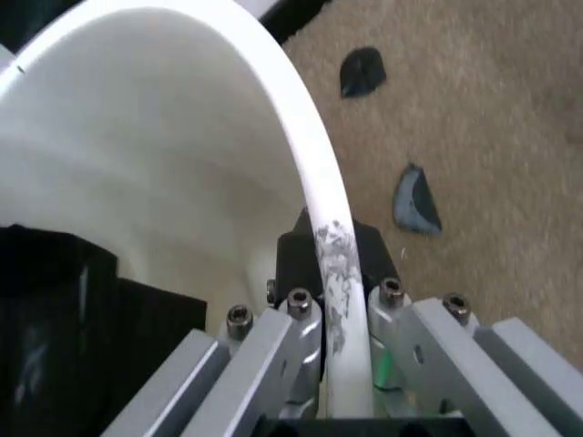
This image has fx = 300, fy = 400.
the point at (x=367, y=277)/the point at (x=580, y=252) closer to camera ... the point at (x=367, y=277)
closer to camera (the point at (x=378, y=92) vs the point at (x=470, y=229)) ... the point at (x=470, y=229)
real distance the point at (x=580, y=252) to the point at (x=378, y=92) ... 24.7 cm
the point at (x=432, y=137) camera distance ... 35.5 cm
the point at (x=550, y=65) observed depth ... 32.4 cm
